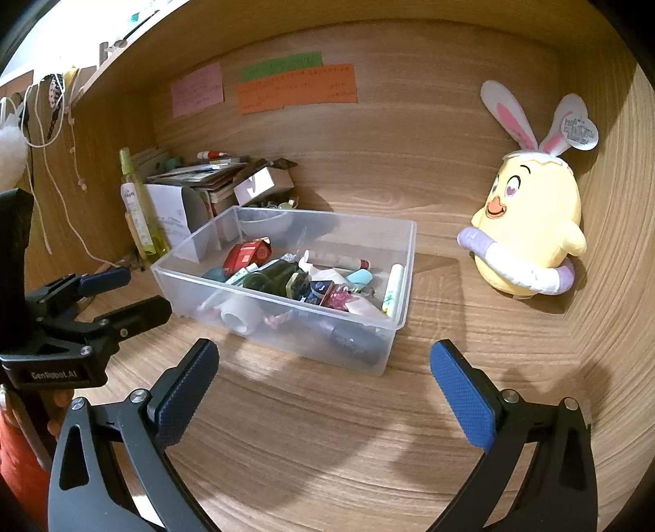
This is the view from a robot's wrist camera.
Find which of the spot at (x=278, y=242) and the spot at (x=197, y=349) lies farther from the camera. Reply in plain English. The spot at (x=278, y=242) is the farther one.
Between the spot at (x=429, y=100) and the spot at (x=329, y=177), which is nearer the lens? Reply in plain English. Looks like the spot at (x=429, y=100).
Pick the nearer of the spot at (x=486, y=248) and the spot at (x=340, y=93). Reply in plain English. the spot at (x=486, y=248)
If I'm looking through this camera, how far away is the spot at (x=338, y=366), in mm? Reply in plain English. The camera is 214 millimetres from the spot at (x=338, y=366).
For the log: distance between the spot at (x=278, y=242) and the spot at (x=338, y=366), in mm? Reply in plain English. The distance is about 203 millimetres.
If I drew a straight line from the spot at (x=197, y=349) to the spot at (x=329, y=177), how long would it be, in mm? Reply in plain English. Close to 357 millimetres.
